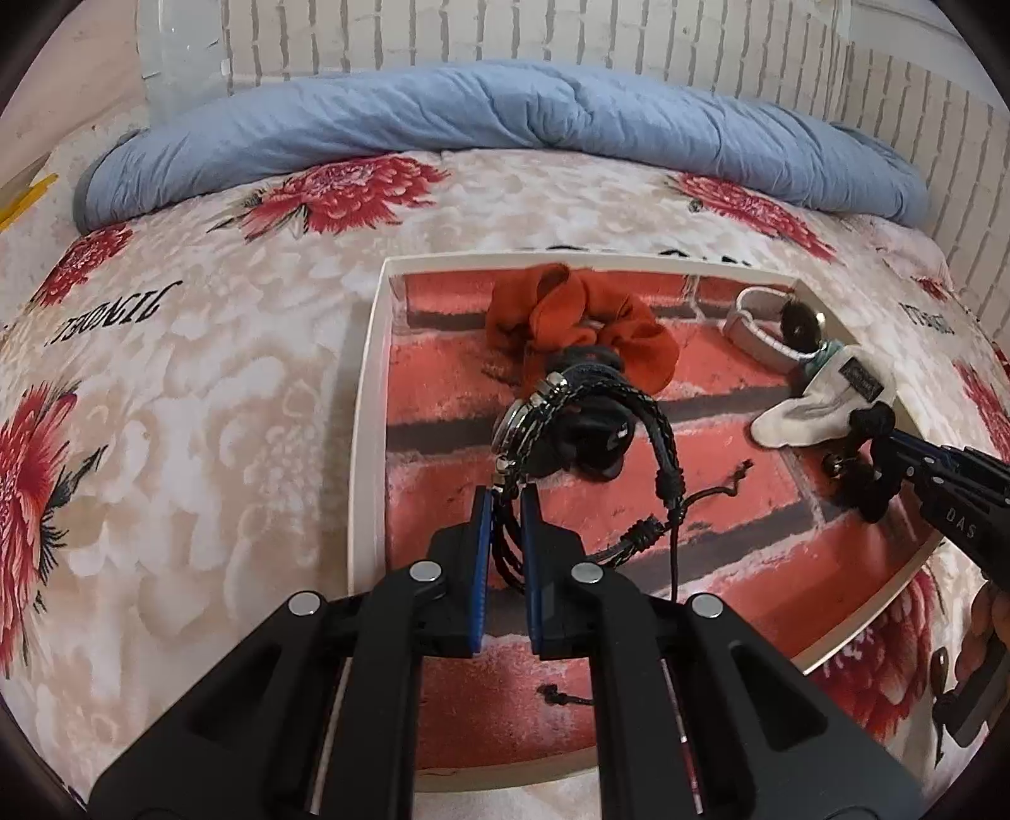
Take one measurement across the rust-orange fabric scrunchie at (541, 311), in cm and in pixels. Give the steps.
Physical span ~ 8.8 cm
Edges: (485, 331), (663, 327)
Apparent span = sqrt((663 - 485)**2 + (331 - 327)**2) = 178 px
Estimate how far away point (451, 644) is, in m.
0.062
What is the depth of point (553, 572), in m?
0.077
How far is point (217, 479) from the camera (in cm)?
14.5
